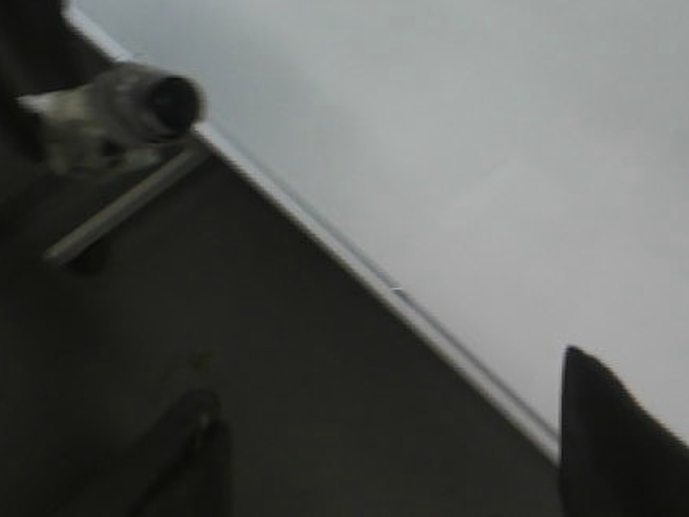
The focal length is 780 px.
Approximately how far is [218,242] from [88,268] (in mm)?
223

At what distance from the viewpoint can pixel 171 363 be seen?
4.148 feet

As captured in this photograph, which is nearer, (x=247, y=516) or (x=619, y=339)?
(x=619, y=339)

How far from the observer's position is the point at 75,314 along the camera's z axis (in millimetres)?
1322

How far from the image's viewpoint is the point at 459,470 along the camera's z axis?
44.69 inches

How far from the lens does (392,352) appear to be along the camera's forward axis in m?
1.223

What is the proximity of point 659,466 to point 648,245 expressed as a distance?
11.98 inches

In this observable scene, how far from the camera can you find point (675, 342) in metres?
0.375

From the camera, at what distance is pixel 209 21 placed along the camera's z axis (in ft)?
1.720

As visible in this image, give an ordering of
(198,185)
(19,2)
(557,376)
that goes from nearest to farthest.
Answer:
(19,2)
(557,376)
(198,185)

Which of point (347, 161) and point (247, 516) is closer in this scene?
point (347, 161)

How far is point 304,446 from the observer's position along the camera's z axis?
3.849 ft

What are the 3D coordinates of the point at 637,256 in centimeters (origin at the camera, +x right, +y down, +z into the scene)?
(14.1, -0.1, 37.3)

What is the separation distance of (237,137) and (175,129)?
0.343m

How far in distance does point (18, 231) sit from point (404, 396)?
0.729 meters

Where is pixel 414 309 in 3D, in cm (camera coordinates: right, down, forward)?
(4.3, 3.1, 48.4)

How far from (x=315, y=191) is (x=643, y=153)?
0.226 m

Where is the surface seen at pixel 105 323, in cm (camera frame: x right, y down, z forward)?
(-38.7, 10.5, 130.8)

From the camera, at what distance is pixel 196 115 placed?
8.50 inches

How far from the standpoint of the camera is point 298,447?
1.173 m

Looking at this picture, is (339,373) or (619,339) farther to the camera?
(339,373)

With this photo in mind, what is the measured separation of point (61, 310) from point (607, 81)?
114.7cm

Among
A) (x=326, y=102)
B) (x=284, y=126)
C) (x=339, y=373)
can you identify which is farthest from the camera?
(x=339, y=373)
